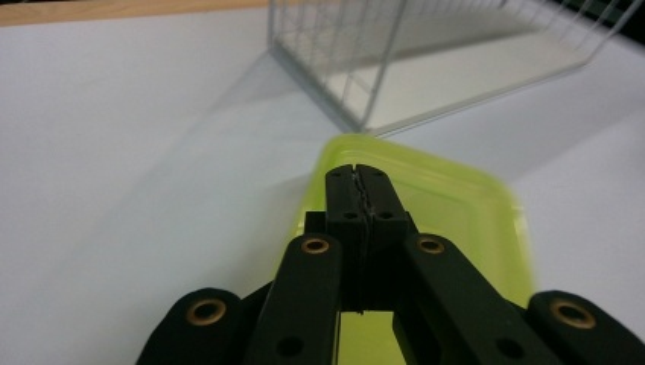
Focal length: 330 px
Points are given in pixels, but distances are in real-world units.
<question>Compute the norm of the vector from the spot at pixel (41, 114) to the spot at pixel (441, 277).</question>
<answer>11.5 in.</answer>
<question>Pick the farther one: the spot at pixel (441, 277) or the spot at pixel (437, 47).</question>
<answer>The spot at pixel (437, 47).</answer>
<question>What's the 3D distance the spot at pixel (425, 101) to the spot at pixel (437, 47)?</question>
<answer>4.7 in.</answer>
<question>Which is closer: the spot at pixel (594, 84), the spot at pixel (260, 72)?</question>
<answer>The spot at pixel (260, 72).</answer>
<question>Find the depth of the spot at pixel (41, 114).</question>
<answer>9.2 in.</answer>
